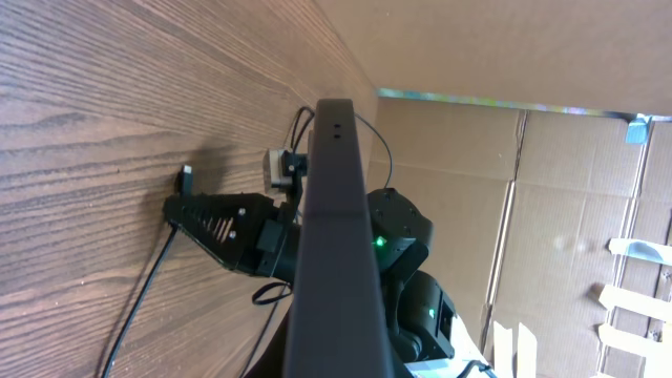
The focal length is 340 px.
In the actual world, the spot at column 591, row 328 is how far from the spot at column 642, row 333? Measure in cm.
11.5

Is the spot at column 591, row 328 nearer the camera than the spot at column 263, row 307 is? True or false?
false

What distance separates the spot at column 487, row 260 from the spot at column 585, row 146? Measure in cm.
42.6

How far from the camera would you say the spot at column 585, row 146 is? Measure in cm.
95.5

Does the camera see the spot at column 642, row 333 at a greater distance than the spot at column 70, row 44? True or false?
true

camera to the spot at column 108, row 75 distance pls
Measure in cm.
24.7

